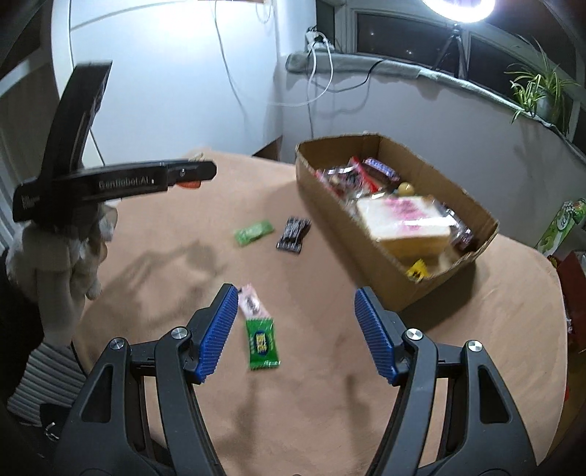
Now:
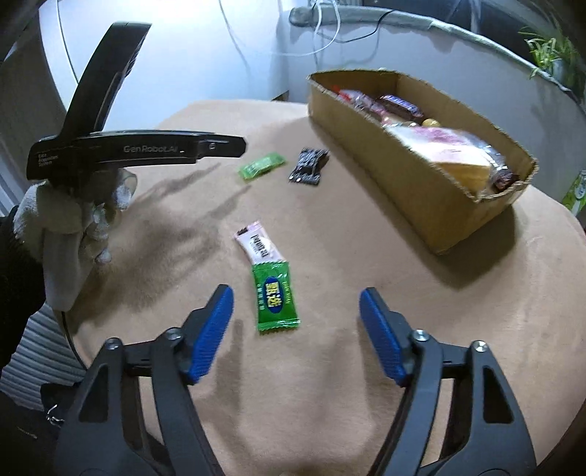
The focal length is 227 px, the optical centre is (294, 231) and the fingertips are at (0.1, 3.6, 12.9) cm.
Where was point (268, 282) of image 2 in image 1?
[257, 333]
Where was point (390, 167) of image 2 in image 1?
[356, 244]
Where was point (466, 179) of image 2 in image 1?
[425, 248]
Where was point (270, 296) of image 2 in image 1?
[259, 343]
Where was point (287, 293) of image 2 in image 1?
[271, 341]
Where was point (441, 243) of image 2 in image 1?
[395, 306]
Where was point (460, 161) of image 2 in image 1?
[419, 235]
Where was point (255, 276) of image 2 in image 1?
[247, 328]
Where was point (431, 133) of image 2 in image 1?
[399, 206]
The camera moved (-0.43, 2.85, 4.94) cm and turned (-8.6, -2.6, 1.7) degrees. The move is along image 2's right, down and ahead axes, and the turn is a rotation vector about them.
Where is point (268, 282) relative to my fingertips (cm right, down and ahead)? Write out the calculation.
Match in image 1: (257, 333)
Lens distortion: too large to triangulate
Depth ~ 14.0 cm
Right of the camera ~ -1.7 cm
Down from the camera ~ 3.3 cm
Offset = (right, down, depth) - fingertips = (-1.7, 3.3, 14.0) - (0.1, 3.6, 12.9) = (-1.8, -0.3, 1.1) cm
Would closing now pinch that exact spot? maybe
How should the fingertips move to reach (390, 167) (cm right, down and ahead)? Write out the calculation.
Match in image 1: (356, 244)
Lens distortion: too large to triangulate
Depth ~ 15.8 cm
Right of the camera ~ 7.4 cm
Down from the camera ~ -4.9 cm
Offset = (right, down, depth) - fingertips = (7.4, -4.9, 15.8) - (0.1, 3.6, 12.9) = (7.3, -8.5, 2.9) cm
Would closing now pinch that exact spot? no
